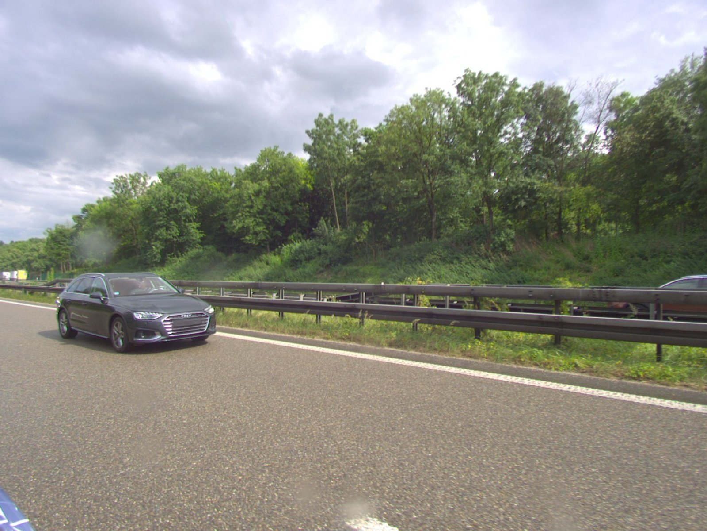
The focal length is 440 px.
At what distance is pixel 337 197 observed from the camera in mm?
56656

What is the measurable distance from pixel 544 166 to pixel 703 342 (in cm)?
3479

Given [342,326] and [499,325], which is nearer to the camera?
[499,325]

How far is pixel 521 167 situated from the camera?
38286 millimetres

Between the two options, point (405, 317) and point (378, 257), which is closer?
point (405, 317)

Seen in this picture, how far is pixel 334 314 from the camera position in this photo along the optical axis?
9669 mm

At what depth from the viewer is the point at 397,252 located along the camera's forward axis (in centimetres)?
4180

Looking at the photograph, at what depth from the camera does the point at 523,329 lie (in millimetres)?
7175

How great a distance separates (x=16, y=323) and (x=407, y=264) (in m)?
31.0

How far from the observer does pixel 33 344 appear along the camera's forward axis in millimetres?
8701

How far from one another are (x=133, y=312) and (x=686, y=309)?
1027 centimetres

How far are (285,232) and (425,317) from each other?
57.4 metres

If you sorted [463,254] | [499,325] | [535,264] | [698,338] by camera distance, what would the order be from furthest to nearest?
1. [463,254]
2. [535,264]
3. [499,325]
4. [698,338]

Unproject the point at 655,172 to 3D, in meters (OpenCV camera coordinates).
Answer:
(22.15, -6.65, 33.46)

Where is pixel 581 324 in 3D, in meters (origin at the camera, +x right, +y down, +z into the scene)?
(3.38, 0.85, 6.73)

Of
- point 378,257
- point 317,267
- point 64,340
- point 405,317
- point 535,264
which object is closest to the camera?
point 405,317

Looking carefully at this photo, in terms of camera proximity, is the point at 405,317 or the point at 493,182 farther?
the point at 493,182

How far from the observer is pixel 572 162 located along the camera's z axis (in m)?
37.8

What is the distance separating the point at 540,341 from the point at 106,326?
7.92 metres

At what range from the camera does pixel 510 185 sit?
116 ft

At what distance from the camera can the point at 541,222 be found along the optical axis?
37665mm

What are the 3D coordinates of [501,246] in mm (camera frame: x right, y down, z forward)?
(11588, -1480, 35255)

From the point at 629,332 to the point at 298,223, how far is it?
52.7 meters
